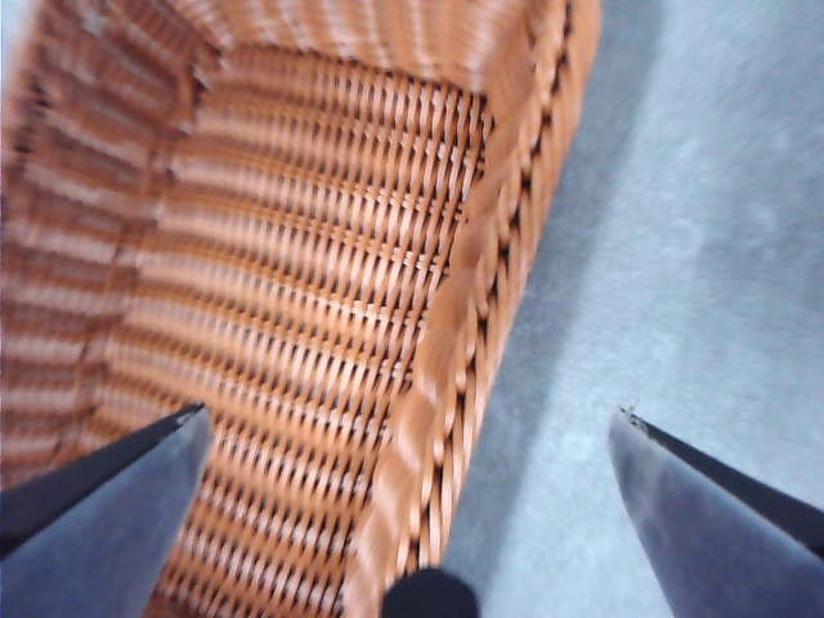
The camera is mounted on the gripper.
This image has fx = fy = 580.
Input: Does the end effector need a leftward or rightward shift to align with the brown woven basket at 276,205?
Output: left
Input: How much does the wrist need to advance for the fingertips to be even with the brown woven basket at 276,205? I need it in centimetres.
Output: 12
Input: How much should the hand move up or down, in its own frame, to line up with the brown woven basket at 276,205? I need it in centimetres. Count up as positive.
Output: 3
